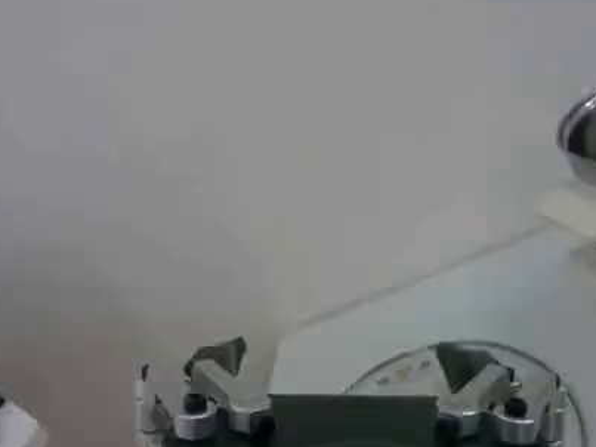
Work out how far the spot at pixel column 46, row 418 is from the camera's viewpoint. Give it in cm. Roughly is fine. 94 centimetres
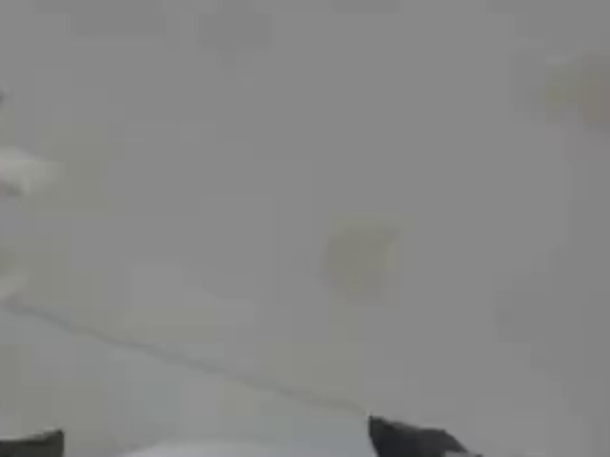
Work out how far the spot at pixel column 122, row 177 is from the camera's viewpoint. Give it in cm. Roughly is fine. 66 centimetres
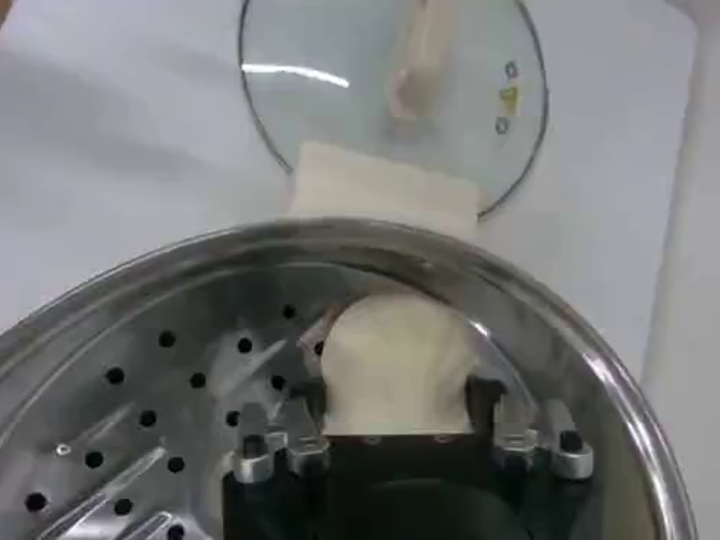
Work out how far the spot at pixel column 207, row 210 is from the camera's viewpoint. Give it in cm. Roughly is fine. 36 centimetres
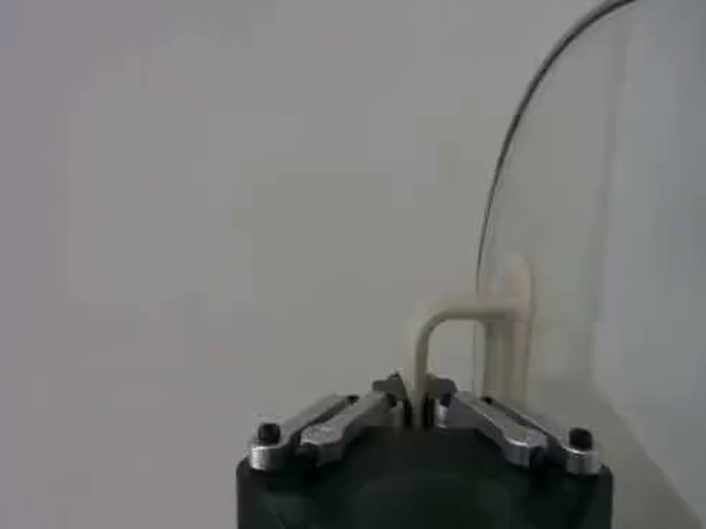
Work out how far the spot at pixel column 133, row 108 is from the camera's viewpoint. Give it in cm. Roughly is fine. 52 centimetres
